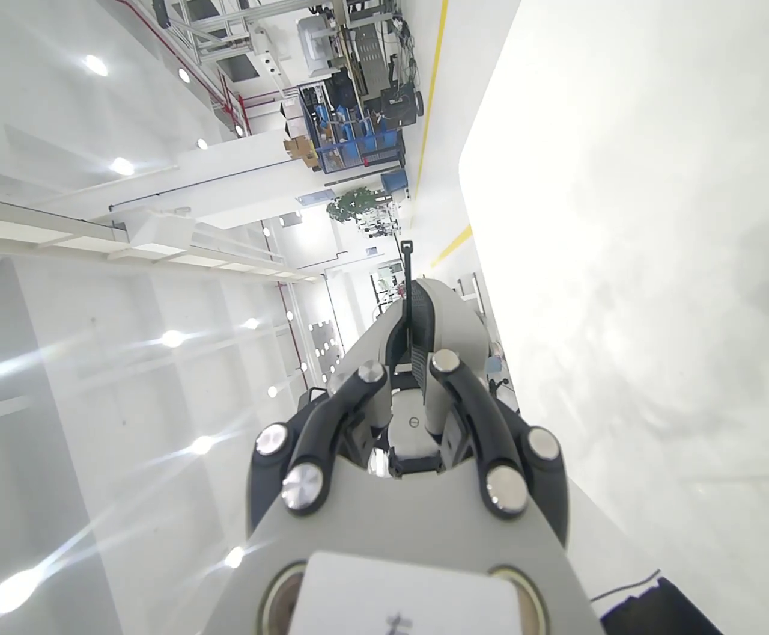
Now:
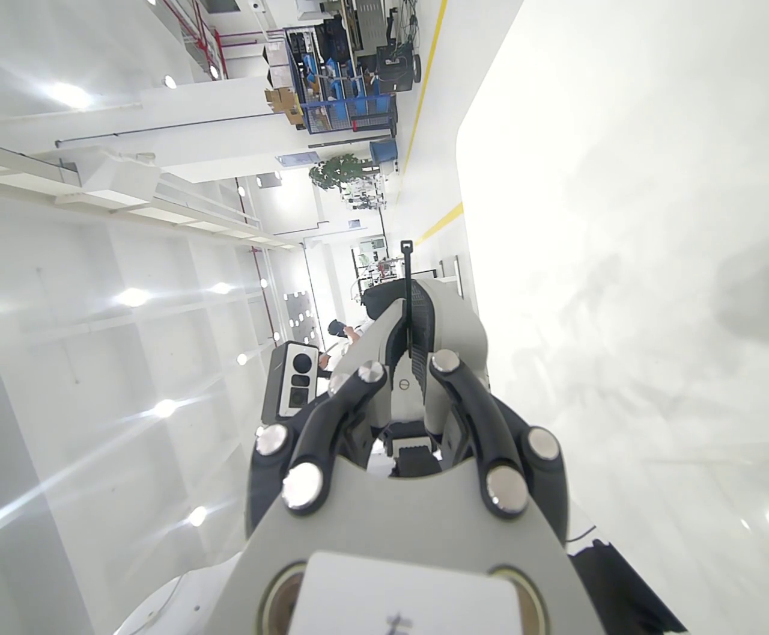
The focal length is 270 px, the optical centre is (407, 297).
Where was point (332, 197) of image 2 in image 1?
[349, 228]
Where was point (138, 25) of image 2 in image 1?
[173, 99]
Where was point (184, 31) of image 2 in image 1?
[213, 100]
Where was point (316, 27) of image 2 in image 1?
[325, 81]
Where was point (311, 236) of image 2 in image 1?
[332, 267]
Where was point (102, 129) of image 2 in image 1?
[145, 191]
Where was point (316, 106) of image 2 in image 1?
[329, 148]
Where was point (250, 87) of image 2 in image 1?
[270, 139]
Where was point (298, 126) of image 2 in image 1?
[314, 168]
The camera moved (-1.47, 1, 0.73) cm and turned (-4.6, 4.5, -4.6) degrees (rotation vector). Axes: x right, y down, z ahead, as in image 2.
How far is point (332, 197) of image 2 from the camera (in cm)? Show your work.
Same point in image 1: (349, 228)
Lens distortion: small
Without the rotation = (349, 228) rotated by (4.6, -4.5, 4.6) degrees = (332, 197)
Disparity in x = 332 − 332 = 0 px, too small to triangulate
Depth ≈ 669.7 cm
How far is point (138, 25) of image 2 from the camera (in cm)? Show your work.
Same point in image 1: (173, 99)
Lens distortion: small
Without the rotation = (173, 99) rotated by (4.6, -4.5, 4.6) degrees = (134, 23)
Disparity in x = 134 − 138 = -4 px, too small to triangulate
Depth ≈ 430.1 cm
